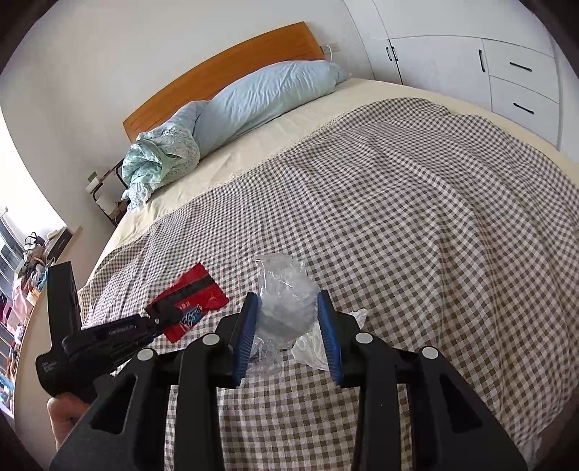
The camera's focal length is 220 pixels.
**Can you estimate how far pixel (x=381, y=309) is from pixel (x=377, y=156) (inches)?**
I get 13.0 in.

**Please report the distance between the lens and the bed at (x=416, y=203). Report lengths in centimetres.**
Around 30.2 cm.

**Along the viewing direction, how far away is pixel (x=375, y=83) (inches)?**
Depth: 34.6 in.

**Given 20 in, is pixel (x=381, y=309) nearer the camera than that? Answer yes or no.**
yes

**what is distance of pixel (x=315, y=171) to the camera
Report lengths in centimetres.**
47.7 cm or so.

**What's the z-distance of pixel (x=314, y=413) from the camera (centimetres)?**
The camera is 17.0 cm from pixel (x=314, y=413).

